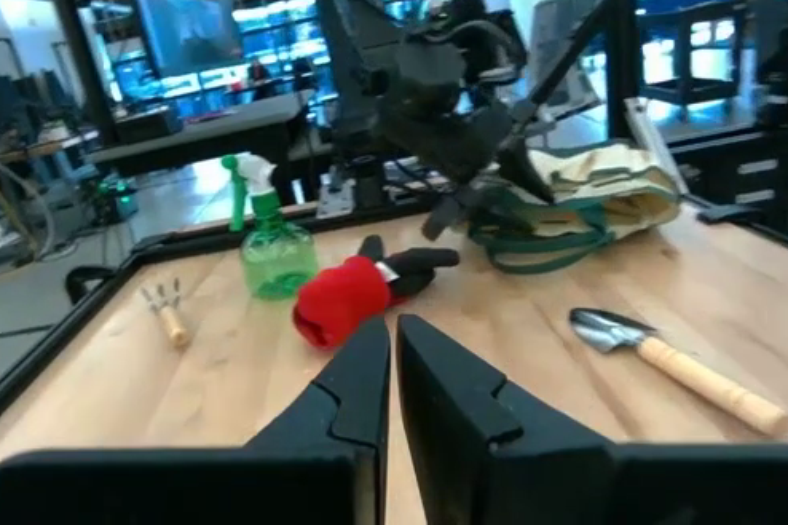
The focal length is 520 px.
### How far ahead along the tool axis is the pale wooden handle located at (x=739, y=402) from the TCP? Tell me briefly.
Something like 14.4 centimeters.

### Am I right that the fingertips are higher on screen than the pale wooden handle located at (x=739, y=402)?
Yes.

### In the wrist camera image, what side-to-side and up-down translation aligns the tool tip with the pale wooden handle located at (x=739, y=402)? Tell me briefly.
The offset is 21.6 centimeters right and 12.8 centimeters down.

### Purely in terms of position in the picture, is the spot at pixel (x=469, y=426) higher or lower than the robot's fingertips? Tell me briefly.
The spot at pixel (x=469, y=426) is lower in the picture.

